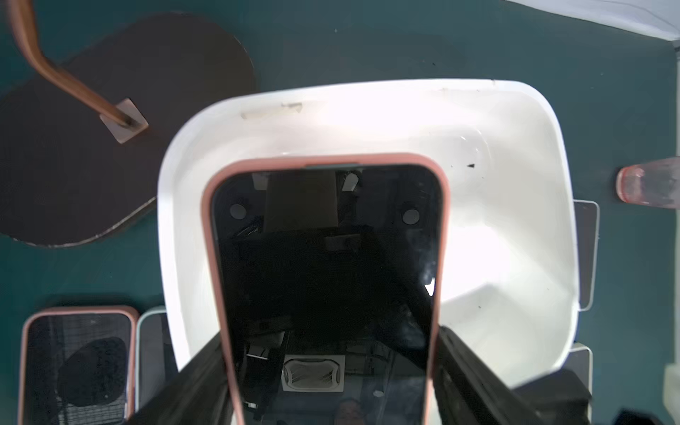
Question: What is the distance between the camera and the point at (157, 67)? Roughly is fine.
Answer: The depth is 19 cm.

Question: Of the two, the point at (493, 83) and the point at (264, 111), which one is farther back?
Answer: The point at (493, 83) is more distant.

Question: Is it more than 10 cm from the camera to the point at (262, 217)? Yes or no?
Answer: No

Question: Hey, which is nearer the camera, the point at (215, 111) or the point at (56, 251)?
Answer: the point at (215, 111)

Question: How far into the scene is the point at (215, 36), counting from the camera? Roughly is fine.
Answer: Its depth is about 20 cm.

